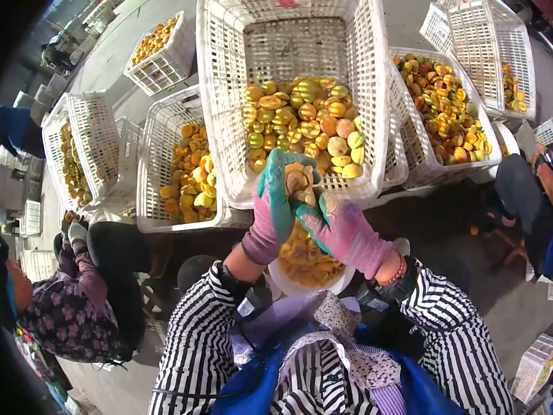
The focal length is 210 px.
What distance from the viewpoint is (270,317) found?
39.8 cm

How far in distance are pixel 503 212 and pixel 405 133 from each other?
640 millimetres

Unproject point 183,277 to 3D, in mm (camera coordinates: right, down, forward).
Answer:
(-188, 136, 377)

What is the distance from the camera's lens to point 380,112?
1.142ft

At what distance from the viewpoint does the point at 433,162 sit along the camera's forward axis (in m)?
0.475

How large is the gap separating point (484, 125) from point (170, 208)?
128.0cm

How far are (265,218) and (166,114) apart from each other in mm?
818

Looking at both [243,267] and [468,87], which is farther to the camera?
[468,87]

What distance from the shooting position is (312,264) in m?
0.674

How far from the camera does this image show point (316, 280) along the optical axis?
64.5 centimetres

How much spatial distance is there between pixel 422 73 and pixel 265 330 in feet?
3.229

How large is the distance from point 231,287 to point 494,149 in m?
0.916

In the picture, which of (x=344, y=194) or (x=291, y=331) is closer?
(x=291, y=331)

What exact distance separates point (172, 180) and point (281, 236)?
2.355ft

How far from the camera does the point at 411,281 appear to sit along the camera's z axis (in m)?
0.224

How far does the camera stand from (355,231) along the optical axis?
24.7 cm

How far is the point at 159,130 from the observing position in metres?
0.766

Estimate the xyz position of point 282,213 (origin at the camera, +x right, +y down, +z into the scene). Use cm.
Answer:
(0.8, 0.7, 26.2)

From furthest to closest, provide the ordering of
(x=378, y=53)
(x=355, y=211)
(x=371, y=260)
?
(x=378, y=53)
(x=355, y=211)
(x=371, y=260)

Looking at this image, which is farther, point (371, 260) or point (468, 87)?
point (468, 87)

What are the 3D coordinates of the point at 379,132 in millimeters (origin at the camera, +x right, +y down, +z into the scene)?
(202, -153, 370)

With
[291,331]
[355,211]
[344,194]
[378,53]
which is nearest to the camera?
[355,211]

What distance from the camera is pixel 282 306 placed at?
1.376ft
